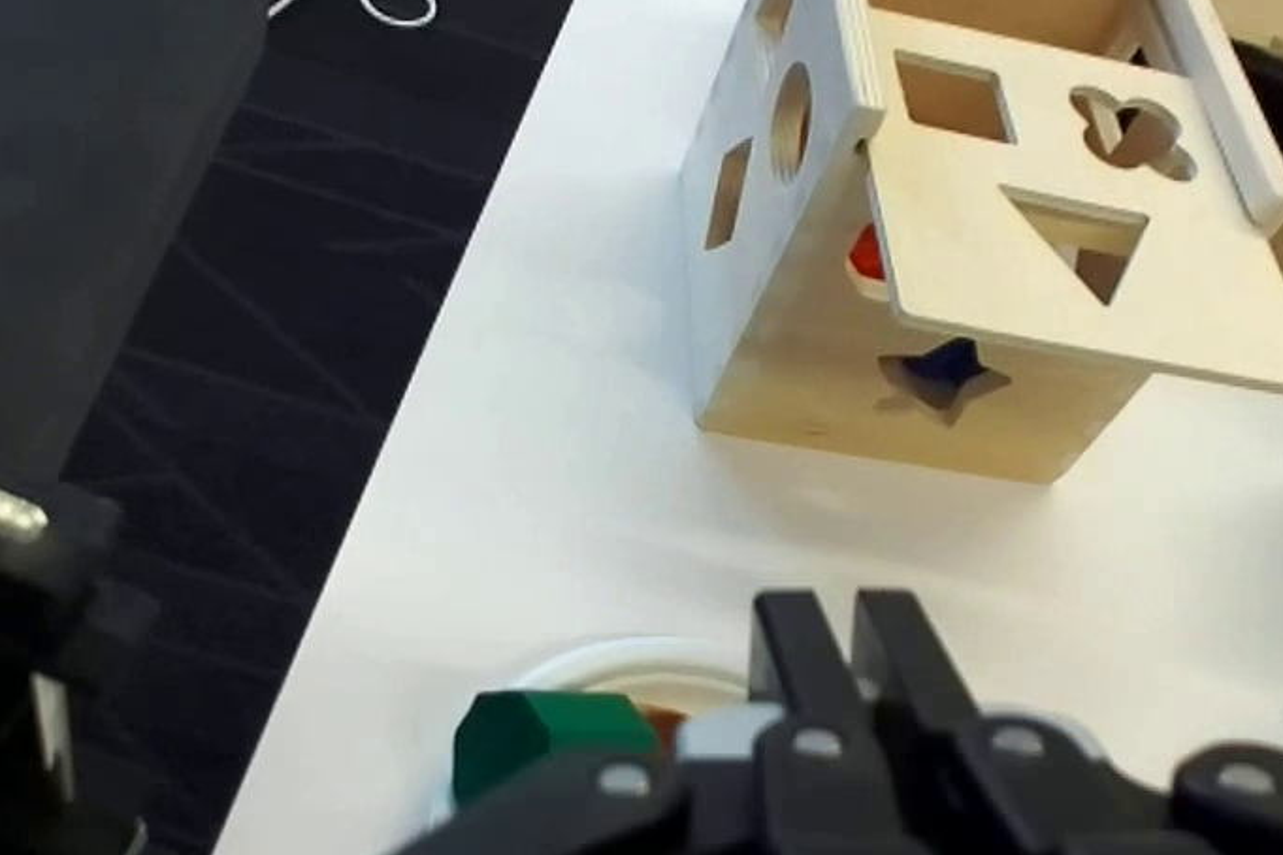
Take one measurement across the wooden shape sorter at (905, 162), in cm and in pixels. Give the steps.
Real span ≈ 20.8 cm
Opposite edges: (700, 130), (1281, 222)
Span in the image = sqrt((1281 - 700)^2 + (222 - 130)^2) = 588 px
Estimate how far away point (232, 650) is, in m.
1.32
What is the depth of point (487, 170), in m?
1.83
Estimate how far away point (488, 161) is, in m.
1.84
